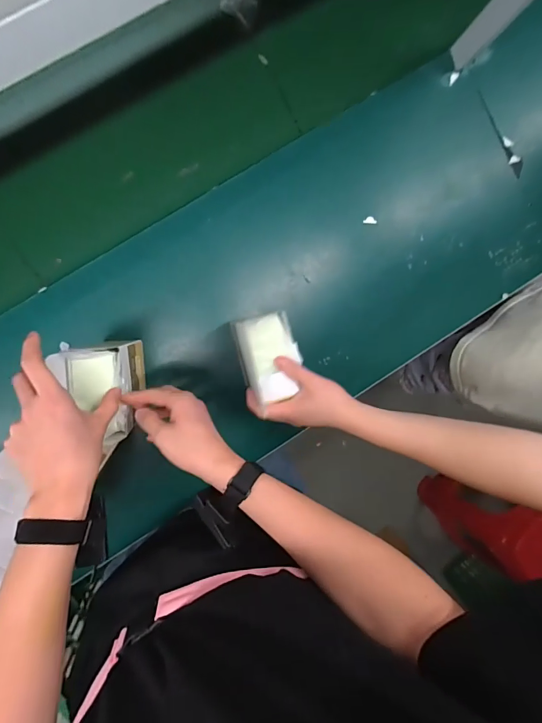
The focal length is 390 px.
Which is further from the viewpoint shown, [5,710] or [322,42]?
[322,42]

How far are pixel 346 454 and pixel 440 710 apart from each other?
1403 millimetres

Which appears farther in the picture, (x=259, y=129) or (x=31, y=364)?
(x=259, y=129)

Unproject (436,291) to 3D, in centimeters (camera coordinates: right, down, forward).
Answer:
(30.9, -13.0, 72.2)

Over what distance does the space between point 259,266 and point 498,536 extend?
1.12m

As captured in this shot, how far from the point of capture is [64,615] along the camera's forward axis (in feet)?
1.15

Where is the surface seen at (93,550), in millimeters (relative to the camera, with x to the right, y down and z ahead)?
(-182, 194, 397)

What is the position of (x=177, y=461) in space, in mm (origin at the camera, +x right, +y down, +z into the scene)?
(-106, 113, 438)

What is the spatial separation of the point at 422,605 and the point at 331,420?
22.5 cm

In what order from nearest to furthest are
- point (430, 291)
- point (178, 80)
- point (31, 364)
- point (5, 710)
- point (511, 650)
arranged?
point (5, 710) → point (31, 364) → point (178, 80) → point (430, 291) → point (511, 650)

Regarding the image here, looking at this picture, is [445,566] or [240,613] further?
[445,566]

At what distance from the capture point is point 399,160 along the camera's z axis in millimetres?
668

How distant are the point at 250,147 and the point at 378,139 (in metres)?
0.22

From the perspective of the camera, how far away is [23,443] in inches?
15.22

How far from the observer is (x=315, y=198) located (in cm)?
67.1

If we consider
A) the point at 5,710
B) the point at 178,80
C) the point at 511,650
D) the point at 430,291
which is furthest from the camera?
the point at 511,650

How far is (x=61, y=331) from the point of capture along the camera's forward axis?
0.64 m

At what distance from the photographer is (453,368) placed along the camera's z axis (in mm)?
791

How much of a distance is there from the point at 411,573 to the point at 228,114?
0.70m

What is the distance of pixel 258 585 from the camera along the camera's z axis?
371 millimetres

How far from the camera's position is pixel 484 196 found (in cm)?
69.7

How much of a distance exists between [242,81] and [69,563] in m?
0.72

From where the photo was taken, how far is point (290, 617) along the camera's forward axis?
31.3cm
